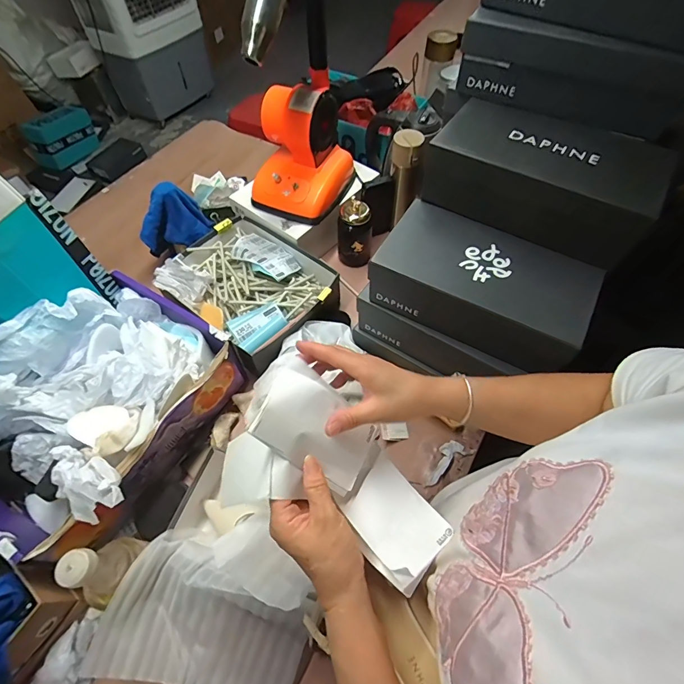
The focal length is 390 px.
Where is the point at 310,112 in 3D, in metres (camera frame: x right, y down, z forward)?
(-0.059, -0.438, 0.738)

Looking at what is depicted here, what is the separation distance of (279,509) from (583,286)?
0.47 metres

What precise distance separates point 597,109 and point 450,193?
256mm

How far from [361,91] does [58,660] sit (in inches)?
51.09

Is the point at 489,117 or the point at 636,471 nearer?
the point at 636,471

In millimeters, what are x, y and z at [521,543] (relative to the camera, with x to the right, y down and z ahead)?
(124, 139, 267)

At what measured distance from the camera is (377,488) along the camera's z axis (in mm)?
409

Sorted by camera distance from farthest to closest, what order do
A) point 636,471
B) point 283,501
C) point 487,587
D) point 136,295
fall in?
point 136,295 → point 283,501 → point 487,587 → point 636,471

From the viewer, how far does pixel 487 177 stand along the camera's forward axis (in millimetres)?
524

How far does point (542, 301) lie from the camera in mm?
512

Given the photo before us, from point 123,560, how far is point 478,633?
1.616 feet

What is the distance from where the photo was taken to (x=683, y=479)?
0.21 meters

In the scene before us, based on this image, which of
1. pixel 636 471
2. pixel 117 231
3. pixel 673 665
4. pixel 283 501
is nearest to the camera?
pixel 673 665

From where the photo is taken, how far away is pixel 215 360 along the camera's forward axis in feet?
2.12

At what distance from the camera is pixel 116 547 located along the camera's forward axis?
53.1cm

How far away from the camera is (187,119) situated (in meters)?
2.44

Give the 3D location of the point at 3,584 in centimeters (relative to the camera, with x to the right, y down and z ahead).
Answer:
(-44.3, 31.7, 50.5)

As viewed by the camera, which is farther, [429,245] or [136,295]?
[136,295]

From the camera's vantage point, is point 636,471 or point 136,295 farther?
point 136,295

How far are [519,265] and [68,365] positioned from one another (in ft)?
2.34

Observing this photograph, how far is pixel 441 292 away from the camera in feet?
1.74

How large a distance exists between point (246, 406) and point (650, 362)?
609 millimetres

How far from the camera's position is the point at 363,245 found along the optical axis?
2.951 ft
